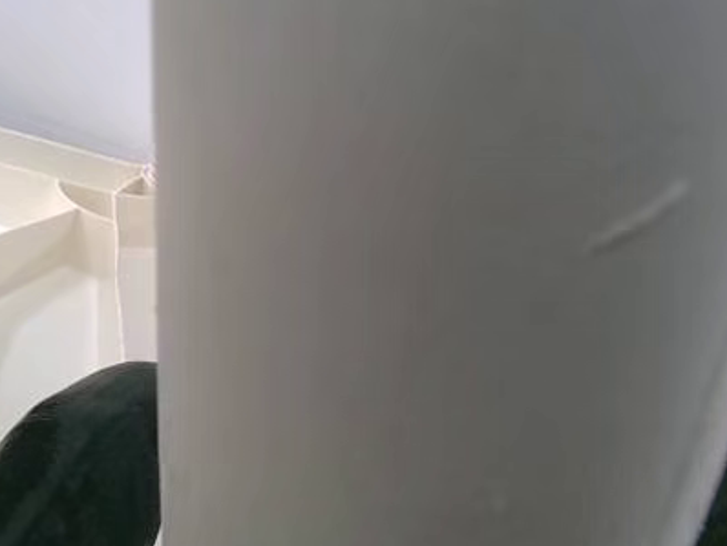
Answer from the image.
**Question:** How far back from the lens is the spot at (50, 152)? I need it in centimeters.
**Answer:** The spot at (50, 152) is at a depth of 46.3 cm.

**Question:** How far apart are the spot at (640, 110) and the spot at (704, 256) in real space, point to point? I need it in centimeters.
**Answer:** Between the spot at (640, 110) and the spot at (704, 256), the distance is 1.2 cm.

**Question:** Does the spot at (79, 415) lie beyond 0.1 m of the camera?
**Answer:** nope

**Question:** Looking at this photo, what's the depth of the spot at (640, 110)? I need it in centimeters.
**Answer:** The spot at (640, 110) lies at roughly 4.4 cm from the camera.

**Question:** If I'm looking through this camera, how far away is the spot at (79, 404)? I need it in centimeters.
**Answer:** The estimated depth of the spot at (79, 404) from the camera is 7.3 cm.

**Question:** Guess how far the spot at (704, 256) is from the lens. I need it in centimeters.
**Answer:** From where the picture was taken, the spot at (704, 256) is about 4.9 cm away.

